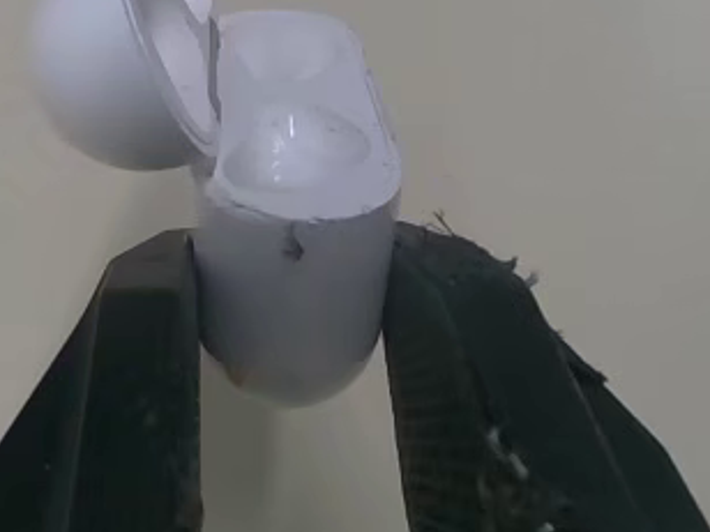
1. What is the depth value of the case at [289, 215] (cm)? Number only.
7.9
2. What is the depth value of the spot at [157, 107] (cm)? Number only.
8.0
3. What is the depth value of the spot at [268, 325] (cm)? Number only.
8.7
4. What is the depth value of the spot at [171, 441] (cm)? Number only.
6.6
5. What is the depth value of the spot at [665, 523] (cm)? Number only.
6.7
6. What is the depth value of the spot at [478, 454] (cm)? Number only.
6.8
